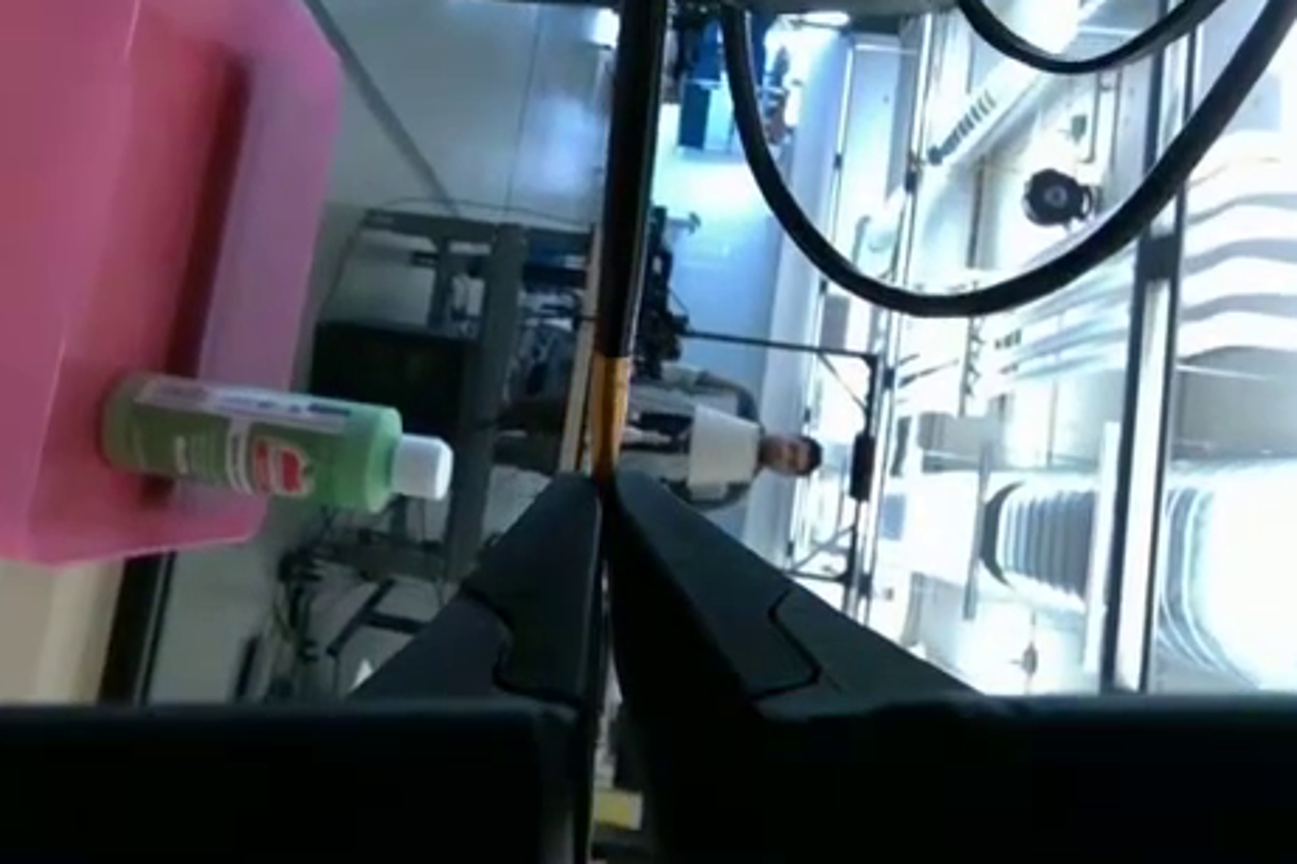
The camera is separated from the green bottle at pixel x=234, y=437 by 41.7 centimeters.
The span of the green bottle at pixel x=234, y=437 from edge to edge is 4.6 centimeters.
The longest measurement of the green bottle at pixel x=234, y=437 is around 16.6 centimeters.
